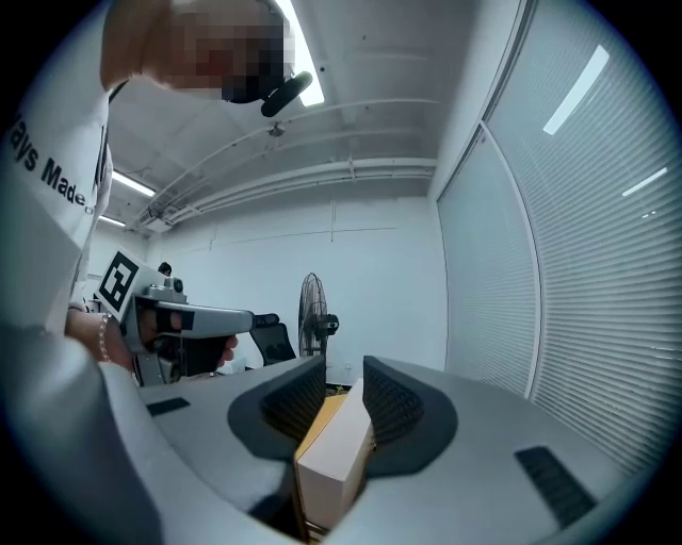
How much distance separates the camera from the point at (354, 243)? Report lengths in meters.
Approx. 2.19m

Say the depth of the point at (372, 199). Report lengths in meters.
Approx. 2.25m

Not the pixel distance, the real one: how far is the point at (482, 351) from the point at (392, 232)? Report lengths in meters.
Approx. 1.70m

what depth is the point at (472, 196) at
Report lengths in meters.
Approx. 1.02m

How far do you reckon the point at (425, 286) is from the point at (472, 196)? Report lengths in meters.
Approx. 1.18m

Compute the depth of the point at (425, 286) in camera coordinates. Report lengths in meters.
Approx. 1.88m

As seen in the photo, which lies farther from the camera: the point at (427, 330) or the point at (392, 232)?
The point at (392, 232)

